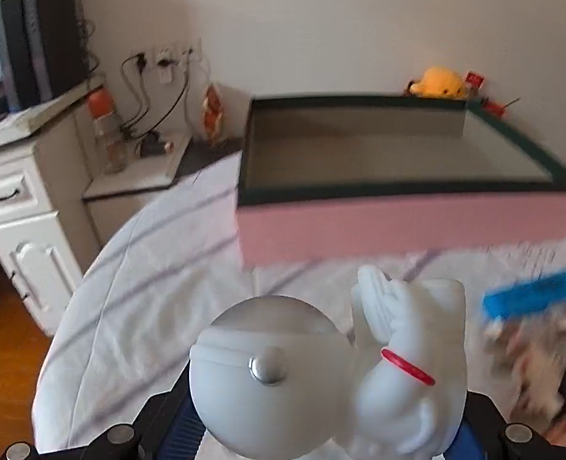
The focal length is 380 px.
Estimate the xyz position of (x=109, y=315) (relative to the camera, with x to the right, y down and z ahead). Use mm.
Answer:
(-116, 54, 227)

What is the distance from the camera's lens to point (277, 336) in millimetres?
78

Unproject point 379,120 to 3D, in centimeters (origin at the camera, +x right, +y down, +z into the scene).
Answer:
(11.5, -13.7, 44.1)

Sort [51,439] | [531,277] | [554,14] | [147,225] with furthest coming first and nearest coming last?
[554,14], [147,225], [531,277], [51,439]

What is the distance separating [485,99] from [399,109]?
1075 mm

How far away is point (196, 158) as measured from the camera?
122.0cm

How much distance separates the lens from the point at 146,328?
0.714 feet

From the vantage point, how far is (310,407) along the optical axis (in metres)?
0.072

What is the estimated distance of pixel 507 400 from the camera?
154mm

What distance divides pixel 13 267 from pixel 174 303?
3.453ft

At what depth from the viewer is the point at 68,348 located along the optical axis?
0.205m

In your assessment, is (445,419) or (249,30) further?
(249,30)

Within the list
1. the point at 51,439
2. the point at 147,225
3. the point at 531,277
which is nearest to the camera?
the point at 51,439

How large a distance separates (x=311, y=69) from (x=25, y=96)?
0.948 m

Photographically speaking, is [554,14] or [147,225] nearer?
[147,225]

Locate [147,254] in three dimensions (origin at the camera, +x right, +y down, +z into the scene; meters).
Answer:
(-0.106, 0.018, 0.280)

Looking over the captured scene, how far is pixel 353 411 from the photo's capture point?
0.233 feet

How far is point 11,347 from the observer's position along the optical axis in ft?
3.554

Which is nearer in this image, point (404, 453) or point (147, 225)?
point (404, 453)

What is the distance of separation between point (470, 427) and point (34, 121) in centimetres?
101.9

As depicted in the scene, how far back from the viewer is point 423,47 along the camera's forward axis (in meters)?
1.220

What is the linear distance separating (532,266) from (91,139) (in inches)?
46.44

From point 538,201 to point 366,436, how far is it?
25.9 centimetres
